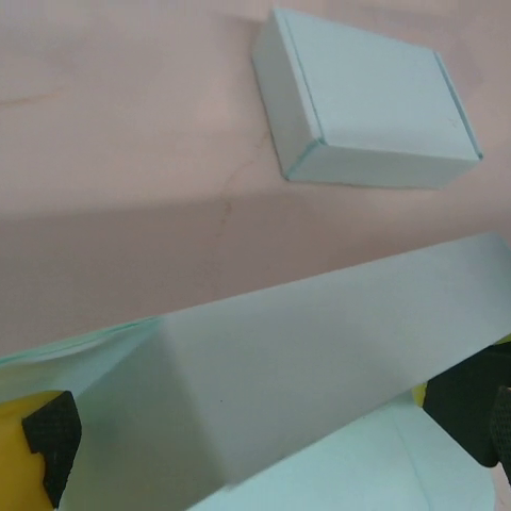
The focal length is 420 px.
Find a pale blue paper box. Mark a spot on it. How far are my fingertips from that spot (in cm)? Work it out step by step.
Where the fingertips would meet: at (285, 410), depth: about 9.4 cm
Pale blue paper box: at (364, 106), depth: about 26.3 cm
Ahead = object depth - fingertip depth = 26.3 - 9.4 = 16.9 cm
Right of the fingertips: about 5.3 cm
Down from the fingertips: about -12.8 cm
Straight-line distance = sqrt(ahead^2 + right^2 + down^2) = sqrt(16.9^2 + 5.3^2 + (-12.8)^2) = 21.9 cm
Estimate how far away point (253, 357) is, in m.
0.099
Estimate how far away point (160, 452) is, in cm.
9.2
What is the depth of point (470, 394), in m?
0.169
